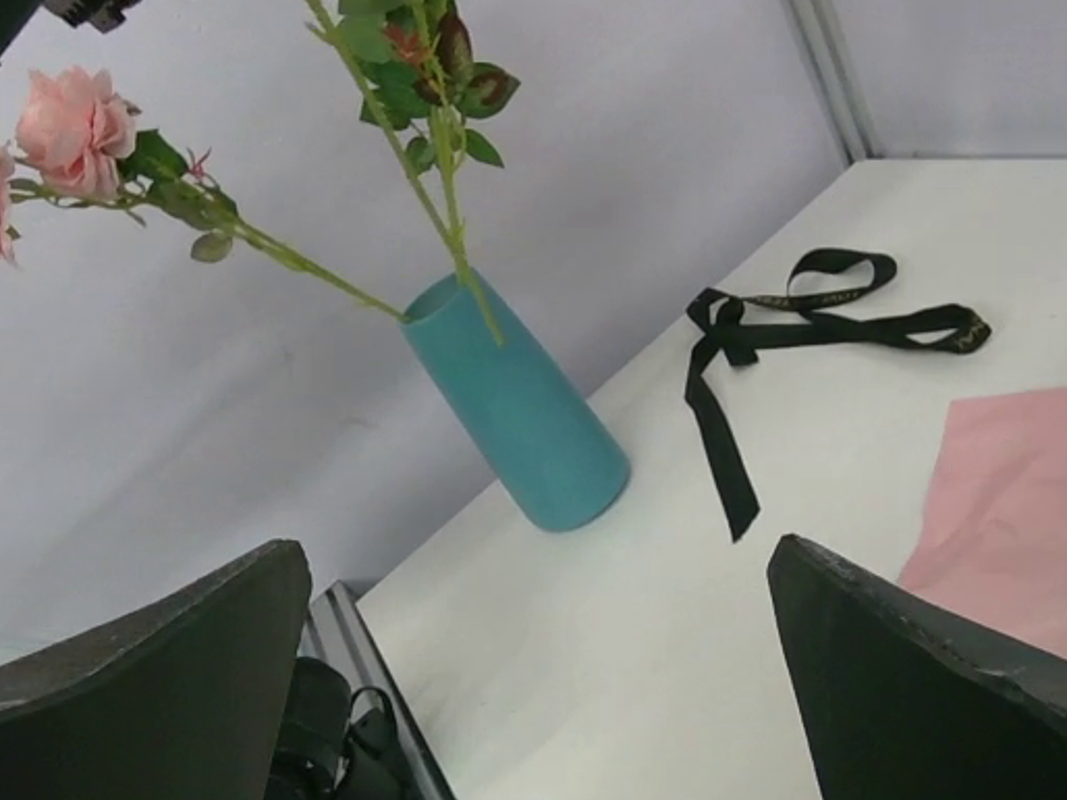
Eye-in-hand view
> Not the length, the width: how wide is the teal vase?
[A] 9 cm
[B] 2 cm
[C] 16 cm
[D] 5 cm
A
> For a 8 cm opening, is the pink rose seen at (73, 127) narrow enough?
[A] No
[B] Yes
B
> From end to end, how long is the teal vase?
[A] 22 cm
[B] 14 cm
A
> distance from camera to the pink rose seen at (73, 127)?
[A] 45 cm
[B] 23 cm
A
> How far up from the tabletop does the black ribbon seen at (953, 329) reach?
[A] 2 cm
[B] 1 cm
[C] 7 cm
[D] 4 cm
A
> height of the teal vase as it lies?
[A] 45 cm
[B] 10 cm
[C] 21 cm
C
